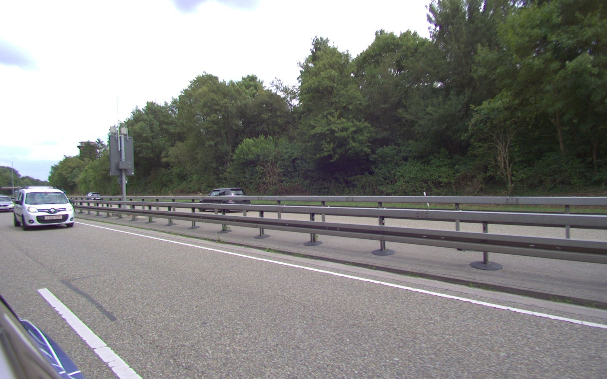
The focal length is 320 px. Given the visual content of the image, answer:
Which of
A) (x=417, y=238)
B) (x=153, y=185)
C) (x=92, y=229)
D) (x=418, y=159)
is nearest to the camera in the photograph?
(x=417, y=238)

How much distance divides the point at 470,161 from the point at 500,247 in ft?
60.2

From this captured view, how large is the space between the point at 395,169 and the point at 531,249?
20637mm

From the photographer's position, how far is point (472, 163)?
21.1 metres

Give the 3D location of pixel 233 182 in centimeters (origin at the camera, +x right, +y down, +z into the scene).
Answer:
(-848, -74, 4081)

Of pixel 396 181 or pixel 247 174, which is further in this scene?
pixel 247 174

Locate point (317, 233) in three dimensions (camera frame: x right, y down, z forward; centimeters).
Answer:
(45, 106, 759)

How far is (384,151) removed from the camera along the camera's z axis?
24970 millimetres

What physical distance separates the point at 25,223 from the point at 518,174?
87.2 ft

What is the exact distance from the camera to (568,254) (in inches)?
181

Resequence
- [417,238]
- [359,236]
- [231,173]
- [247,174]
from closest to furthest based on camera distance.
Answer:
[417,238], [359,236], [247,174], [231,173]

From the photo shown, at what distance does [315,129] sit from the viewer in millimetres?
25378

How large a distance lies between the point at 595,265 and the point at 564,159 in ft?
54.1

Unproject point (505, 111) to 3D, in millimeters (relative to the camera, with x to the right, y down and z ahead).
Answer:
(12001, -4365, 18273)

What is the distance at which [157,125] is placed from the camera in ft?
176

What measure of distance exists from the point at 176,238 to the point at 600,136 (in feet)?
71.4

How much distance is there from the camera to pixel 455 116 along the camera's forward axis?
2080 centimetres

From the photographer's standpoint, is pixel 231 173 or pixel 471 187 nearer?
pixel 471 187

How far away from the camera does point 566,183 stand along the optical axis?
1843cm

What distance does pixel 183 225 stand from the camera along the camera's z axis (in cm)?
1357

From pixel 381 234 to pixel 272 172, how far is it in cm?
2830

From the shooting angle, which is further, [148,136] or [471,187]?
[148,136]

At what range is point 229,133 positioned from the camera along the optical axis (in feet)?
138
